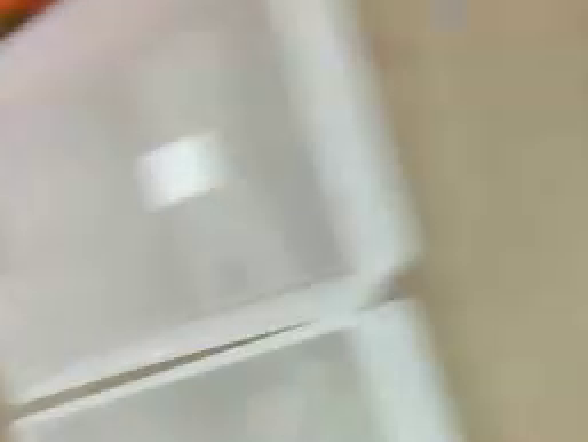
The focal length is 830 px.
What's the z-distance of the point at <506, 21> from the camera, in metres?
0.406 metres.
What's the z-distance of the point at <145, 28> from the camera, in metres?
0.521 metres.
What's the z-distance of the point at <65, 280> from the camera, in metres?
0.581 metres.
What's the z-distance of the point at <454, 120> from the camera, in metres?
0.429 metres.
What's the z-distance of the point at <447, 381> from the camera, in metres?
0.454 metres.
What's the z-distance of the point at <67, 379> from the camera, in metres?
0.525 metres.
